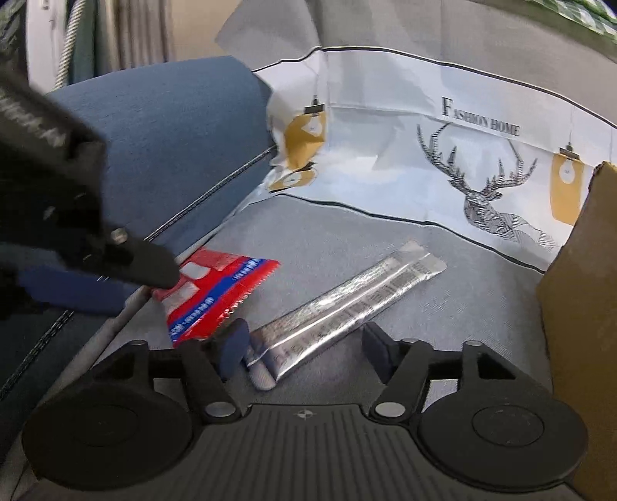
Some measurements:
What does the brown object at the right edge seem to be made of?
It seems to be made of cardboard.
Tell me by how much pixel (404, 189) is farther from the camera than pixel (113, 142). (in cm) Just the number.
17.5
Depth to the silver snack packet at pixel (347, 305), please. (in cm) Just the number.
17.8
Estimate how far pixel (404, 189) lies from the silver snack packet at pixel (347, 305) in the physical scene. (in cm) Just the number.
20.7
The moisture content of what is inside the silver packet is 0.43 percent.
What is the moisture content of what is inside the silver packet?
0.43 percent
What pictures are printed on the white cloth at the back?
a deer and yellow lamps
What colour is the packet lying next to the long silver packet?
red
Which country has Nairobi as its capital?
Kenya
